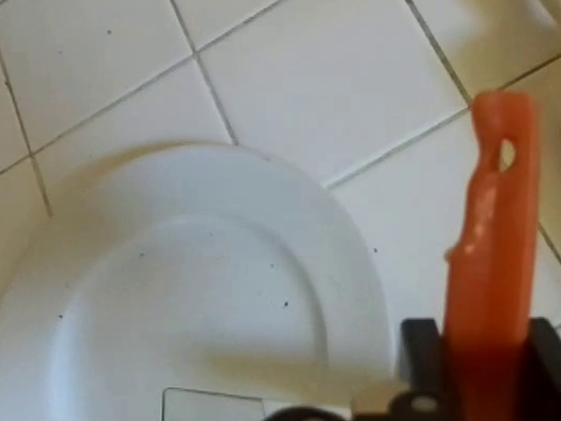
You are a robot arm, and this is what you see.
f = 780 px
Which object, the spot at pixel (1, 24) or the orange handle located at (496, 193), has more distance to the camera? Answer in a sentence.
My answer is the spot at pixel (1, 24).
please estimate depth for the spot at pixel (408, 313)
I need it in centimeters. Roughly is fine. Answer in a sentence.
The depth is 35 cm.
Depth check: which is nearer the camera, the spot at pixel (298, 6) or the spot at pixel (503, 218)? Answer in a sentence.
The nearer one is the spot at pixel (503, 218).
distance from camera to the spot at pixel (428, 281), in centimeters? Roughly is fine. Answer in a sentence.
The spot at pixel (428, 281) sits about 35 cm away.
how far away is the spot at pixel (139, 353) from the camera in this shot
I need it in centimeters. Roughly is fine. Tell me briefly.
38 cm or so.
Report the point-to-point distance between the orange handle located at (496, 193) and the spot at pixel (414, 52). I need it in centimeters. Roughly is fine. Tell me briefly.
Roughly 25 cm in a straight line.
